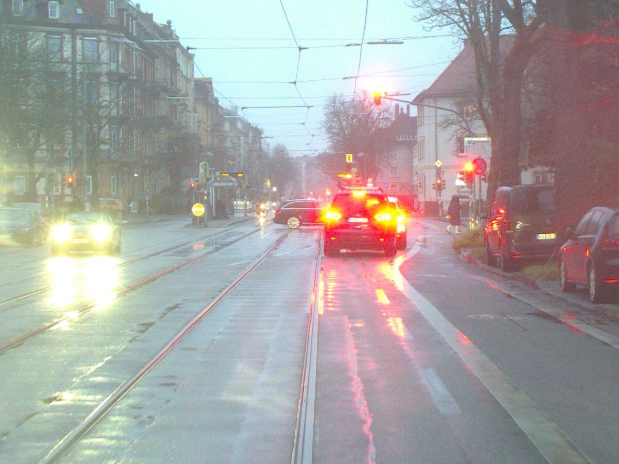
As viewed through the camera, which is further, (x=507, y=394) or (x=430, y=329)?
(x=430, y=329)

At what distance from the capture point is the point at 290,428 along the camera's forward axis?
10753mm

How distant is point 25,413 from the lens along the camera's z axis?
11.5 meters

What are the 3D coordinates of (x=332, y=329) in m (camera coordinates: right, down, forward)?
(0.27, 1.10, 18.69)

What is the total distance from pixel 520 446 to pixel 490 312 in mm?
11479

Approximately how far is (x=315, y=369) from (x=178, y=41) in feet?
204

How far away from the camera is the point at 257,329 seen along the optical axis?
18.6 m

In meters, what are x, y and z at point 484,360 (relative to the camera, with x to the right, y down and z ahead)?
(1.62, 1.19, 15.25)

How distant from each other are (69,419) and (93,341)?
19.6 ft

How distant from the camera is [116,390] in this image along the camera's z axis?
42.6 feet

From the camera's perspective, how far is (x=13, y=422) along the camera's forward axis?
1099 centimetres

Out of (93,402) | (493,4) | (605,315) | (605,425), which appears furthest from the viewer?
(493,4)

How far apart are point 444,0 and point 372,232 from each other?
10.6 metres

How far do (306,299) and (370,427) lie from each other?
13377mm

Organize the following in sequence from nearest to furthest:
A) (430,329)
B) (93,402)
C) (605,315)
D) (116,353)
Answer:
(93,402) → (116,353) → (430,329) → (605,315)

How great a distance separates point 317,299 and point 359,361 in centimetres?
885

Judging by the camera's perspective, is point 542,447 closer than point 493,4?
Yes

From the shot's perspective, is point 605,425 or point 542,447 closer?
point 542,447

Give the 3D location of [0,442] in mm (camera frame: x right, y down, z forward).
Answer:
(-1909, 1296, 10202)

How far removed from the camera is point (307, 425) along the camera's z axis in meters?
11.0

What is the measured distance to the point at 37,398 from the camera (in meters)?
12.4

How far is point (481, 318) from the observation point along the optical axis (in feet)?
67.4

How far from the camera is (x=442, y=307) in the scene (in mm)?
22450
